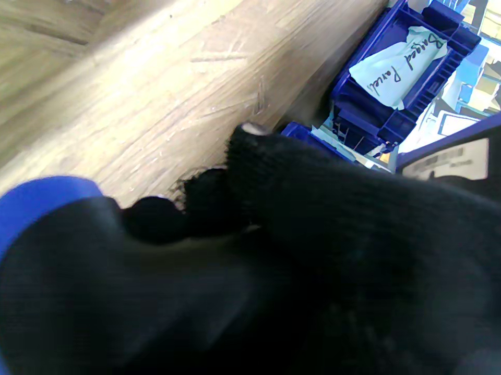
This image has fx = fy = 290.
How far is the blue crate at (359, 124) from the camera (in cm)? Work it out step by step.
Real size ~ 13.3 cm
Edges: (359, 46), (431, 101)
Apparent size = sqrt((431 - 359)**2 + (101 - 46)**2) = 91 px
Distance = focal length * real size / apparent size = 290 * 13.3 / 91 = 42.4 cm
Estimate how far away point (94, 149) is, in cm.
12.9
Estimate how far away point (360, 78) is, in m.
0.432
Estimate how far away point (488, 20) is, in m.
0.866
